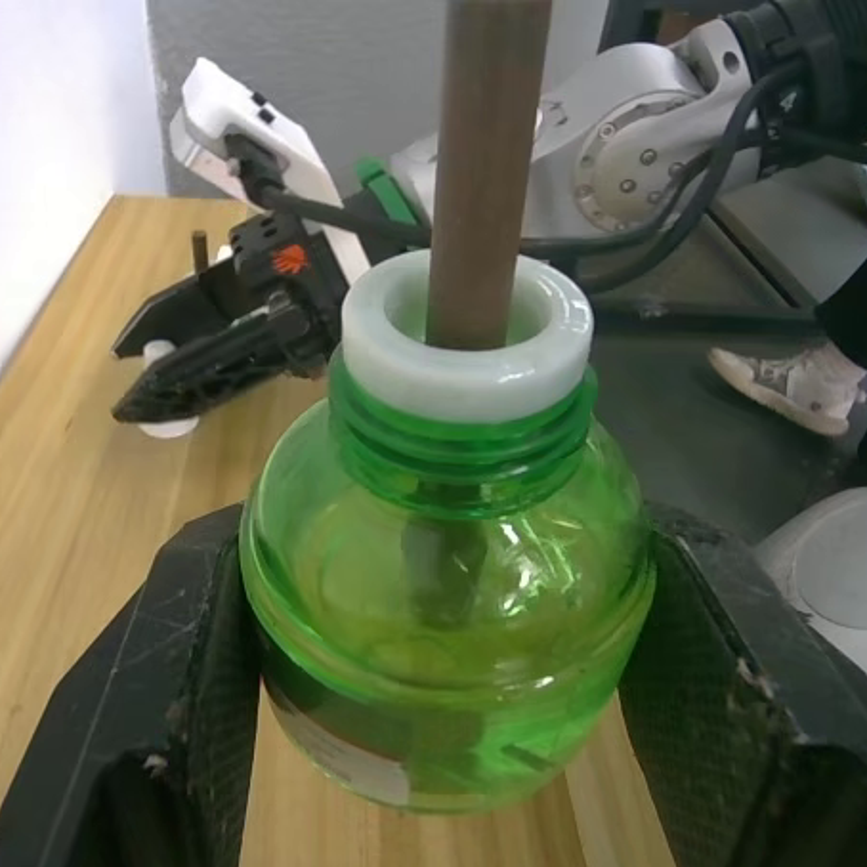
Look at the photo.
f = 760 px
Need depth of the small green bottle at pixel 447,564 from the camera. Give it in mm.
67 millimeters

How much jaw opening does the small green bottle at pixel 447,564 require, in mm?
40 millimeters

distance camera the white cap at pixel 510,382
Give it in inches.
2.3 inches

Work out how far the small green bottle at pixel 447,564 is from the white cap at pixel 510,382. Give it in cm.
1.8 centimeters

